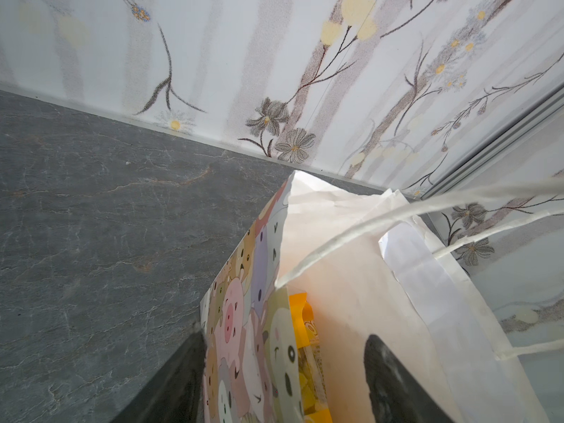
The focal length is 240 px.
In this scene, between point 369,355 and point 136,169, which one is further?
point 136,169

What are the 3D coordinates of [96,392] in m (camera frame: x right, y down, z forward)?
(-0.192, 0.175, 0.248)

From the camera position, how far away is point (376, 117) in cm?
60.0

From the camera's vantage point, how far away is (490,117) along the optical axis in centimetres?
66.8

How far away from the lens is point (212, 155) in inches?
19.84

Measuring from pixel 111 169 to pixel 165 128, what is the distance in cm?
15.5

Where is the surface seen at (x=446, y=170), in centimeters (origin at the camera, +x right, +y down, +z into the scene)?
(57.4, -13.5, 81.6)

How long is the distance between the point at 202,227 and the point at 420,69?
1.857 feet

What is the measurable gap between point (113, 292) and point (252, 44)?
0.430 metres

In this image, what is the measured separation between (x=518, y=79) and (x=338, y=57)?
1.639 feet

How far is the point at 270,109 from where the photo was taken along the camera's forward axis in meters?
0.529

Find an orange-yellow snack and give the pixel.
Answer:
(304, 330)

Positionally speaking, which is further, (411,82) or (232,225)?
(411,82)

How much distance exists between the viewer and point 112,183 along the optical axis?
1.229 feet

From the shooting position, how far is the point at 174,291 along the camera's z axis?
13.01 inches

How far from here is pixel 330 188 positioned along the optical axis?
0.556 feet

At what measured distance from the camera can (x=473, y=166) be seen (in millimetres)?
766

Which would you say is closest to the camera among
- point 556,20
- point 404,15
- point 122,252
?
point 122,252
